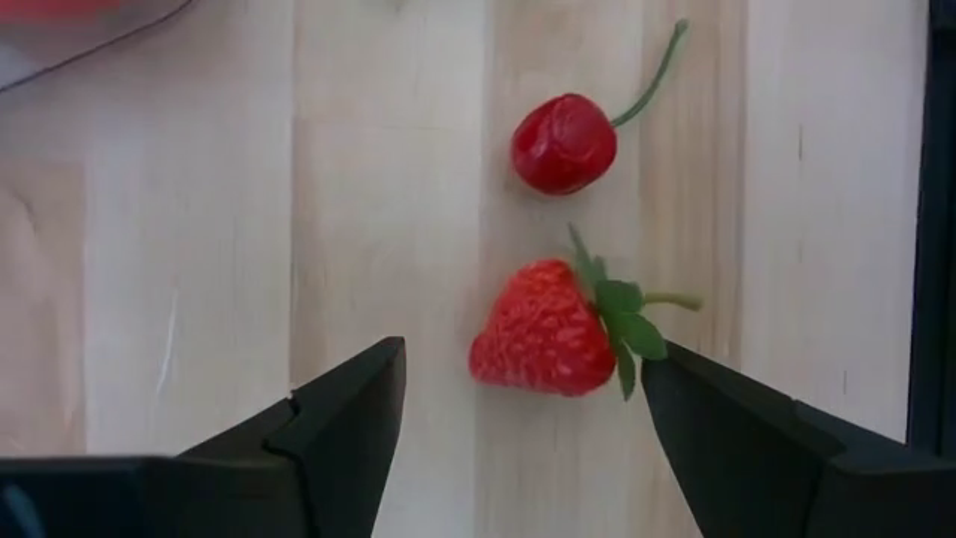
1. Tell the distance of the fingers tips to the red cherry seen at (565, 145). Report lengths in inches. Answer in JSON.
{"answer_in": 2}
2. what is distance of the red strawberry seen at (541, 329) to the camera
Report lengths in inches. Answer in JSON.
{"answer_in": 4}
